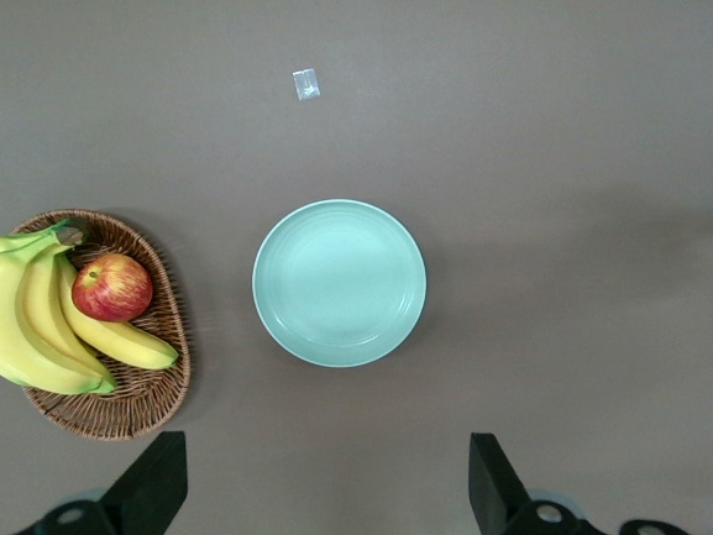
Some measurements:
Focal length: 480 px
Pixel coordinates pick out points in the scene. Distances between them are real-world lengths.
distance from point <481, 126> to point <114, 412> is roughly 553 mm
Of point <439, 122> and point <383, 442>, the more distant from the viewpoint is point <383, 442>.
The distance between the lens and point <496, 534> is 118 mm.
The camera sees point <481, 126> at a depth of 535 mm.
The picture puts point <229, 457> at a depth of 623 mm.
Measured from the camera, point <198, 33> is 514 mm away.
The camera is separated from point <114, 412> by 587 mm.
